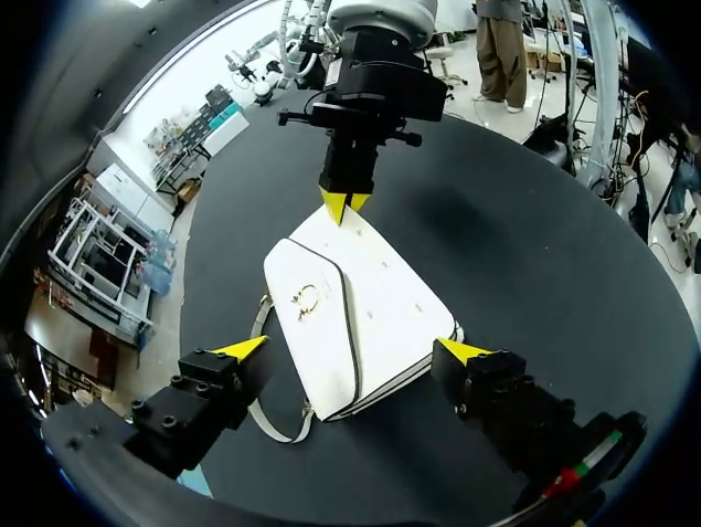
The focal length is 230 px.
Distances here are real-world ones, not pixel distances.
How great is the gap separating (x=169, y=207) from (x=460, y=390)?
557.9cm

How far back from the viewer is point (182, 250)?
2.811 m

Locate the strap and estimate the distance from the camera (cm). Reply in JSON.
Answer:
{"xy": [262, 419], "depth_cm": 22.0}

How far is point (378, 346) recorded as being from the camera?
0.161 m

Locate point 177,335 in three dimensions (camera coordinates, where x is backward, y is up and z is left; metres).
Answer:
(-1.833, -0.743, 1.777)

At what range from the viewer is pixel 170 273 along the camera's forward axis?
2.591 metres

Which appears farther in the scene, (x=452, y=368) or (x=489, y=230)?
(x=489, y=230)

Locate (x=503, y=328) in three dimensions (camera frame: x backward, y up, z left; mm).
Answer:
(-173, -59, -139)

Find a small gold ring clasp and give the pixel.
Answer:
[304,297]

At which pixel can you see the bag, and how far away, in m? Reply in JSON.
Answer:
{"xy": [363, 318], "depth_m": 0.176}

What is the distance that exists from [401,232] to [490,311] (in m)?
0.139

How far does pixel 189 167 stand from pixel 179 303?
3.359 metres

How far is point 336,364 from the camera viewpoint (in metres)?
0.168

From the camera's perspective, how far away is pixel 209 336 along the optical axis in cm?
33.8

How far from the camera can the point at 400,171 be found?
33.1 centimetres

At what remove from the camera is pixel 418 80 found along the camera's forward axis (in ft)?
0.384

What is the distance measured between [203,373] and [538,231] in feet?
0.978

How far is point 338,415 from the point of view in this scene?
6.05 inches

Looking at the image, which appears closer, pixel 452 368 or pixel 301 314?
pixel 452 368

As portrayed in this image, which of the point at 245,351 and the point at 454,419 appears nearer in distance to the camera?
the point at 245,351
